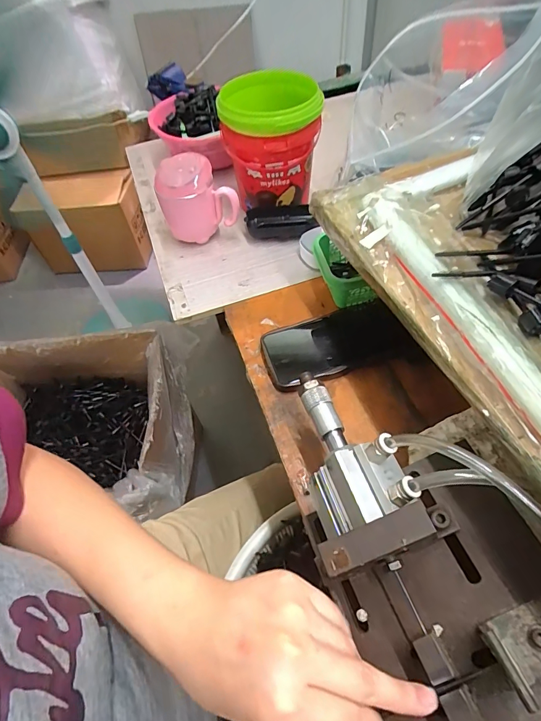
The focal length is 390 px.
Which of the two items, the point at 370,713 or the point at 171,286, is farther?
the point at 171,286

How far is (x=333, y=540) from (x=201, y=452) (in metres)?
0.983

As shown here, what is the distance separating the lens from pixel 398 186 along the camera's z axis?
359mm

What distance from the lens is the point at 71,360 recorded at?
89.3cm

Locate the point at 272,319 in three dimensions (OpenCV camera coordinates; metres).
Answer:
(0.002, -0.050, 0.469)

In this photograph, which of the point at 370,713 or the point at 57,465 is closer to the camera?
the point at 370,713

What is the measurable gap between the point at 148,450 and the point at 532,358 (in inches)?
23.09

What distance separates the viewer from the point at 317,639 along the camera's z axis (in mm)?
202

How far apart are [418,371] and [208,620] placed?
296mm

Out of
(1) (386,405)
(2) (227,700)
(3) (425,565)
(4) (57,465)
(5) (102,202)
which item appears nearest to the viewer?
(2) (227,700)

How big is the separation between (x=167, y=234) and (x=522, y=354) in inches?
19.38

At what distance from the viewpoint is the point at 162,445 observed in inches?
27.95

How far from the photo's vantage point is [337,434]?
1.023ft

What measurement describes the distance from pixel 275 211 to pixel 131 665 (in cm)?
53.4

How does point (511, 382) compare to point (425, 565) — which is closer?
point (511, 382)

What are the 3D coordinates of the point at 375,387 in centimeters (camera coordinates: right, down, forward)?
(11.1, 2.8, 40.9)

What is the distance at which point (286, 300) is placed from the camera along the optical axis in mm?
485

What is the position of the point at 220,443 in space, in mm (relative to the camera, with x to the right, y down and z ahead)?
(-151, 252, 1177)

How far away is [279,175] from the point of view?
0.520m

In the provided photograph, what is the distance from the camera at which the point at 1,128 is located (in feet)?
2.494

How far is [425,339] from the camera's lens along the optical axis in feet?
0.918

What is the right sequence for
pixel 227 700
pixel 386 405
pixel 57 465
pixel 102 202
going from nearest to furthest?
pixel 227 700
pixel 57 465
pixel 386 405
pixel 102 202

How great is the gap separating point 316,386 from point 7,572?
0.236m
